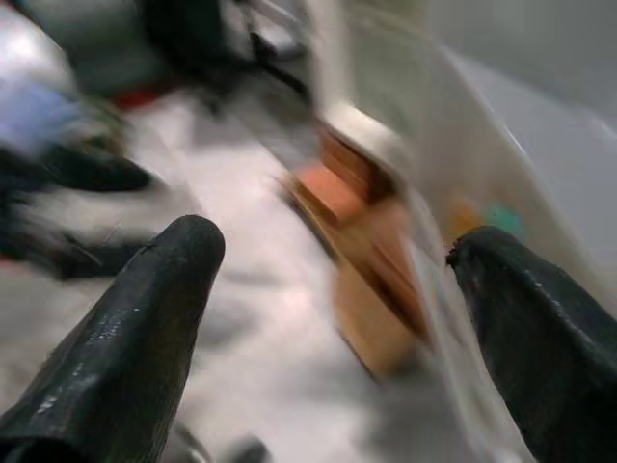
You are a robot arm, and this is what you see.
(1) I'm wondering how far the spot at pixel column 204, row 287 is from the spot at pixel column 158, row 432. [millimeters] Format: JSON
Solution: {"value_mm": 32}
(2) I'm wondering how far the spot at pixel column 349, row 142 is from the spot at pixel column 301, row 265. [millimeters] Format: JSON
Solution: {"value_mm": 364}
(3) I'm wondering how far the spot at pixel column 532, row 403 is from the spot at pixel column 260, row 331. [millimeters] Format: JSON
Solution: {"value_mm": 885}
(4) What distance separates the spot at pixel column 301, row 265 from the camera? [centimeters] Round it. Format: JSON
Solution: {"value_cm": 103}
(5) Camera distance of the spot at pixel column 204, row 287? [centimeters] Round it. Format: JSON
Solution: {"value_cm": 9}
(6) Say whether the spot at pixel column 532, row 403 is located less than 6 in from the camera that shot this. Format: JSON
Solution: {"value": true}
